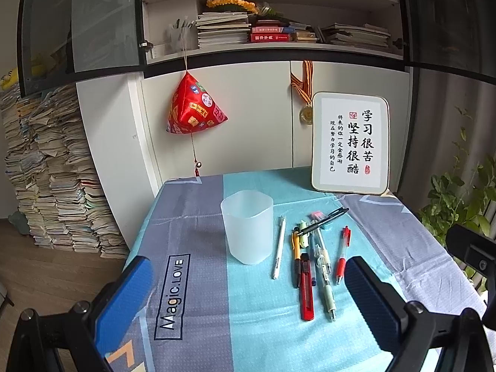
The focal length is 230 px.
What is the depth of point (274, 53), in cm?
67.5
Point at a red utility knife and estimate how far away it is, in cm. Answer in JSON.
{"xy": [307, 310], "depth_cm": 26.4}
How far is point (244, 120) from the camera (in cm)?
77.1
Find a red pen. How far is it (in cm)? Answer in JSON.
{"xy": [347, 231], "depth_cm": 38.9}
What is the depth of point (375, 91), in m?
0.73
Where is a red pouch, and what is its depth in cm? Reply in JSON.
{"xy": [193, 111], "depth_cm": 61.0}
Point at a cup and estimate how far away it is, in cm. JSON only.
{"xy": [247, 241], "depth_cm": 32.6}
